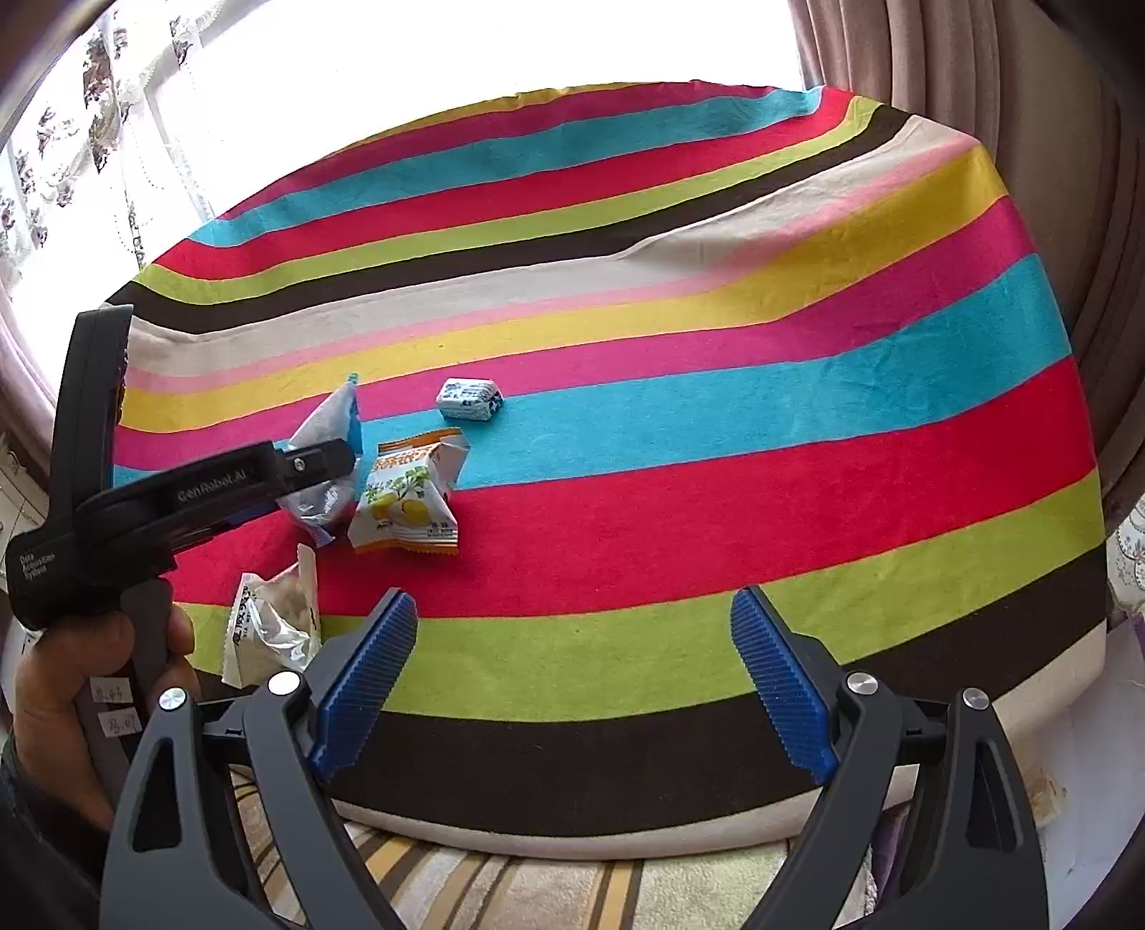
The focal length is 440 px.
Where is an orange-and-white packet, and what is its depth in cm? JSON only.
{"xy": [405, 501], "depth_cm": 18.2}
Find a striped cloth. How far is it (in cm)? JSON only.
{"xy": [716, 430], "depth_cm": 21.7}
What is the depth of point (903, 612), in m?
0.141
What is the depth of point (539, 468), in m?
0.219
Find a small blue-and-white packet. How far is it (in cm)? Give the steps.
Location: (469, 399)
Opposite edges: (436, 398), (503, 402)
Span in the image = sqrt((503 - 436)^2 + (402 - 398)^2) = 67 px
True span ≈ 3.9 cm
Depth = focal length * true span / span in the image = 440 * 3.9 / 67 = 25.6 cm
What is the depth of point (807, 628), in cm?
14.9
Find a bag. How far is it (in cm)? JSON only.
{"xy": [323, 423], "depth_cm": 19.4}
